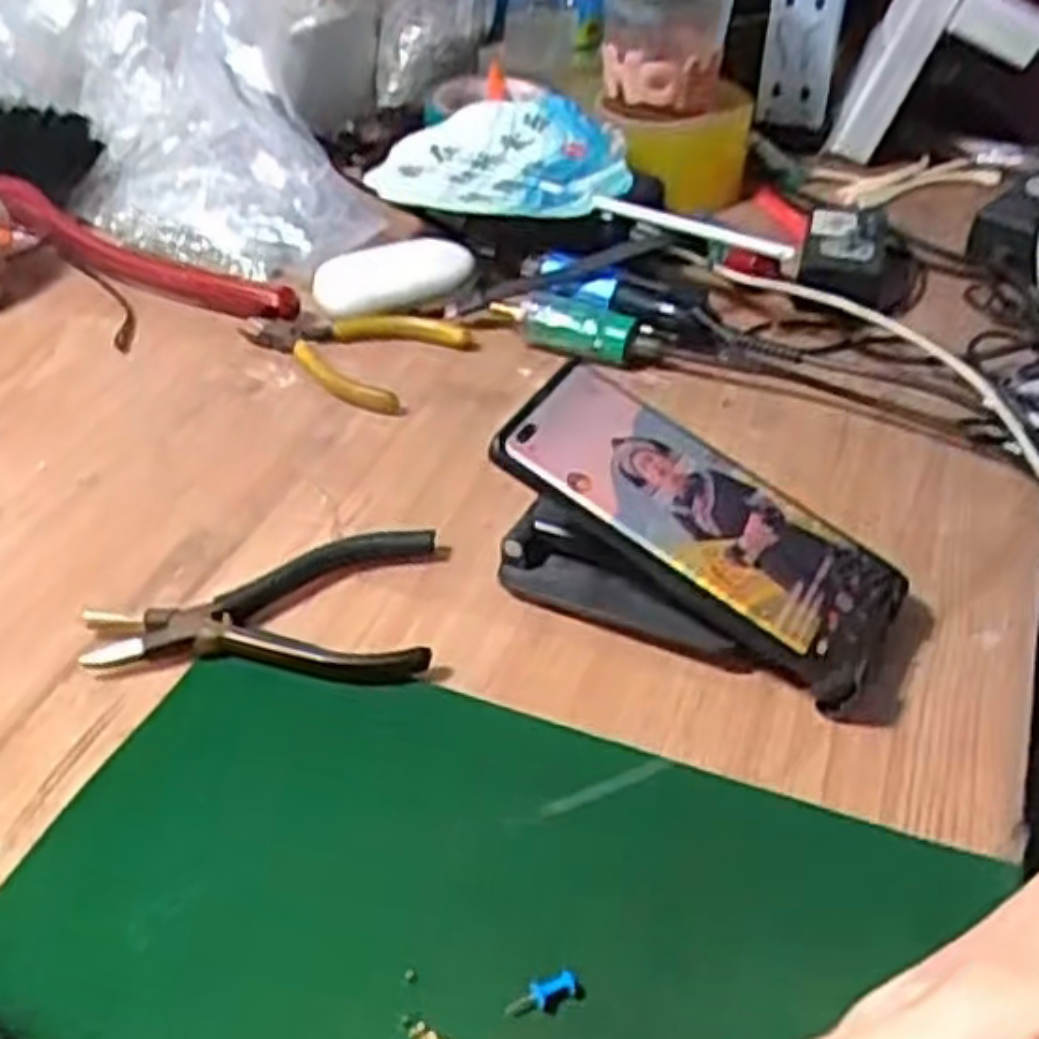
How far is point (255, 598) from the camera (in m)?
0.465
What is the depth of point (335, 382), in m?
0.630
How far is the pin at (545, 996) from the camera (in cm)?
34.2
